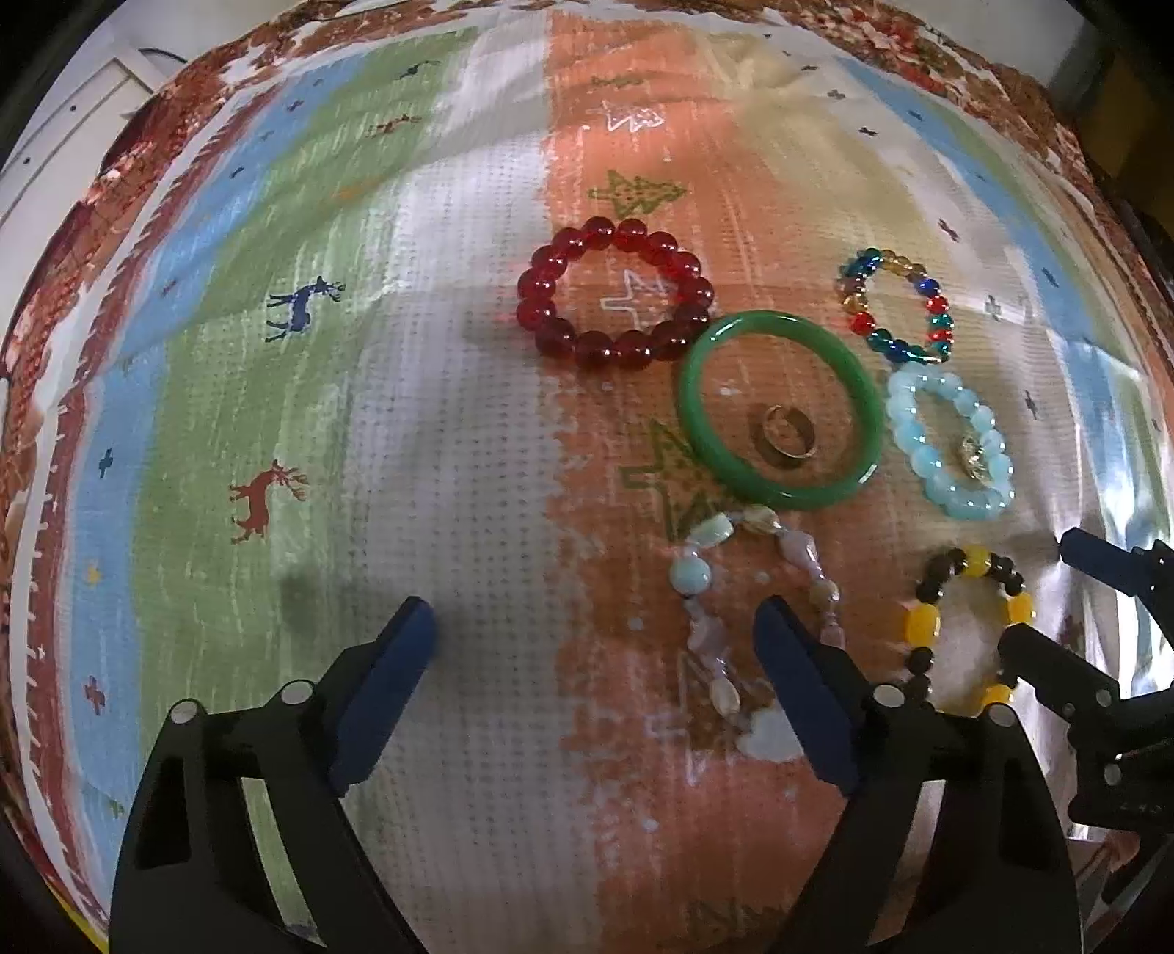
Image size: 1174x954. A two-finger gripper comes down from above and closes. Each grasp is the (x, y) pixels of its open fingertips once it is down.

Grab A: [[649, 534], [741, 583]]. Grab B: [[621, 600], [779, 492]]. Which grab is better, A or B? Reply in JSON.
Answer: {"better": "A", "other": "slips"}

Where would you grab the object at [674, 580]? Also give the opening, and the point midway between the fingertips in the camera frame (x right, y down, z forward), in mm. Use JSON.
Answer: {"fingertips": [[649, 522], [751, 578]], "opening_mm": 33, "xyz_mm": [29, 18, 122]}

